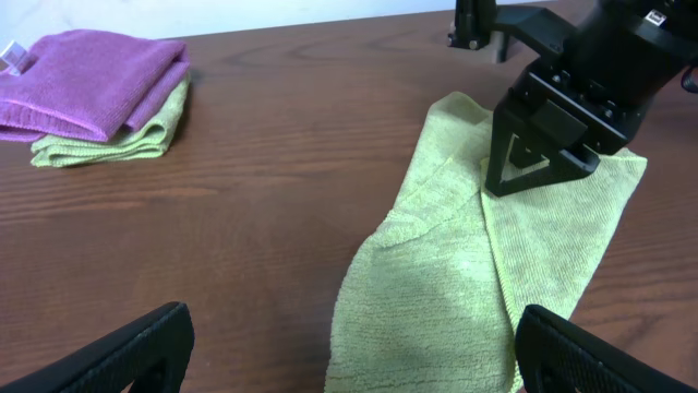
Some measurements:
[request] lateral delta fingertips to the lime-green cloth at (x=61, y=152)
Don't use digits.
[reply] two hundred sixty-one millimetres to the left
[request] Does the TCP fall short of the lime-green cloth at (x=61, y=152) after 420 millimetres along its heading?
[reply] no
